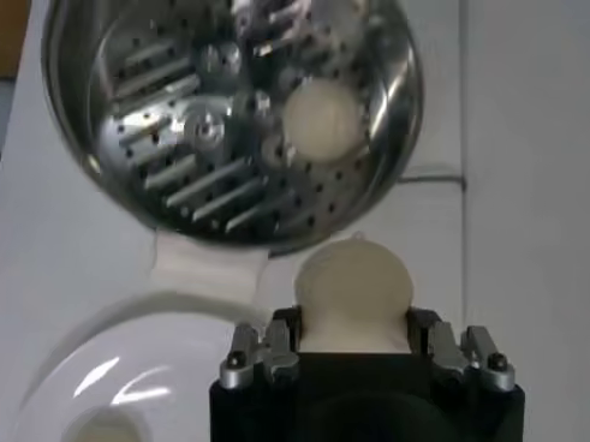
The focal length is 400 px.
[request] Taking depth into account, what's the distance between the spot at pixel (528, 255) and the spot at pixel (285, 222) (centimeters)?
[reply] about 39.7 cm
[request] What's the depth of the spot at pixel (285, 222) in this frame (centimeters)?
[reply] about 37.8 cm
[request] What's the depth to the spot at pixel (331, 36) (centimeters)?
[reply] about 41.1 cm
[request] The spot at pixel (18, 181) vs the spot at pixel (484, 70), which is nearer the lens?
[reply] the spot at pixel (18, 181)
[request] How far off is the spot at pixel (127, 102) from whoever took this picture (centimeters)?
[reply] about 37.5 cm
[request] Depth reading at the spot at pixel (186, 102) (centimeters)?
[reply] about 38.3 cm
[request] What is the direct line distance between the spot at pixel (186, 102) and the spot at pixel (18, 181) (centimeters)?
[reply] about 25.4 cm
